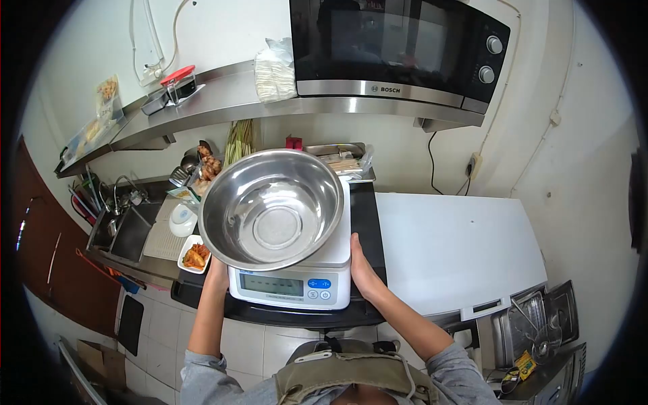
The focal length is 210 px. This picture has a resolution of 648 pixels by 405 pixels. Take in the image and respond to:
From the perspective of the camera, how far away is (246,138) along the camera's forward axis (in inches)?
20.57

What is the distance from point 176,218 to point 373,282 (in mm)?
989

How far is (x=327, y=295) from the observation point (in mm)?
355

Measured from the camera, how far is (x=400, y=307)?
308mm

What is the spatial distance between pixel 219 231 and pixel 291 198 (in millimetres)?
160

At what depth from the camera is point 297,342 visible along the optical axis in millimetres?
1183

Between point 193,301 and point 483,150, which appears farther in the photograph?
point 483,150

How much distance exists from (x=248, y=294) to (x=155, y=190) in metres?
1.137

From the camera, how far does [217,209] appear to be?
316 mm

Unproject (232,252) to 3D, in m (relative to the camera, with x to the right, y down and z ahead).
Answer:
(-0.164, 0.088, 0.319)

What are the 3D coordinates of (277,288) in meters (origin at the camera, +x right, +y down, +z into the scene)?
(-0.097, 0.167, 0.359)

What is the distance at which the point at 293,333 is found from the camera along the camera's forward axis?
3.933ft

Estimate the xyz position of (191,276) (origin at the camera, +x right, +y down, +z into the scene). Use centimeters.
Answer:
(-36.5, 20.1, 43.5)

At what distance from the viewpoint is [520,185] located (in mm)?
906

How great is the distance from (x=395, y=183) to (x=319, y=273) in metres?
0.760

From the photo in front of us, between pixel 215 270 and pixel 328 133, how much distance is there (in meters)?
0.670

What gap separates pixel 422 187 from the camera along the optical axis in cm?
104.5

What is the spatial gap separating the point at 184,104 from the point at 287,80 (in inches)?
14.71

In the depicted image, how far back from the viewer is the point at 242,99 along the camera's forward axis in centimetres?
58.8
